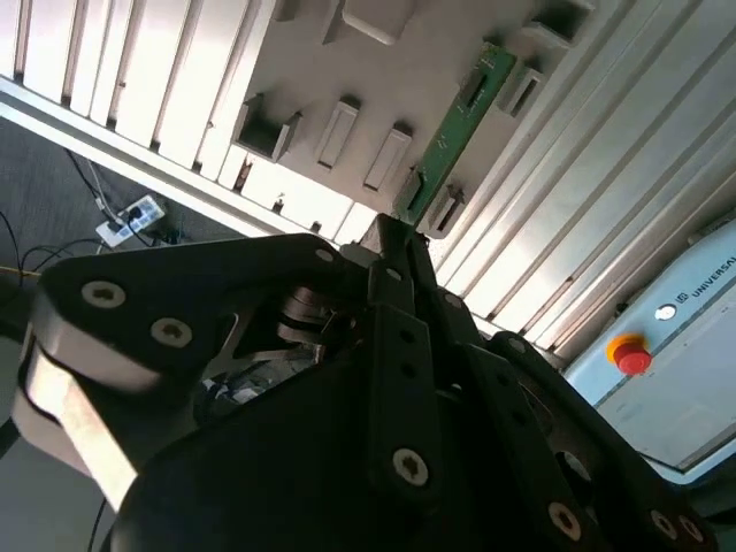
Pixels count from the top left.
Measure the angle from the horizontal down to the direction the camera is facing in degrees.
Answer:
About 58 deg
